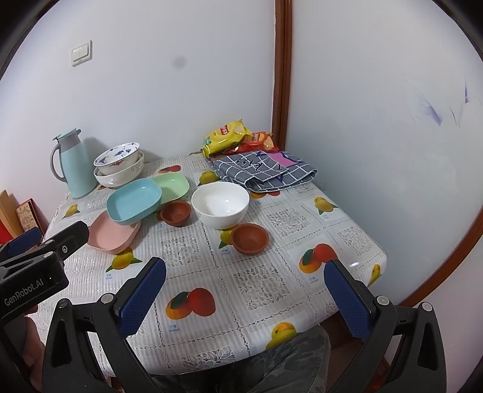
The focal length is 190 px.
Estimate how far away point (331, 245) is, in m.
0.353
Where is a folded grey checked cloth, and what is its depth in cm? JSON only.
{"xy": [263, 171], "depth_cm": 53.6}
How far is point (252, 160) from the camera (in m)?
0.564
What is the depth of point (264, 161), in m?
0.570
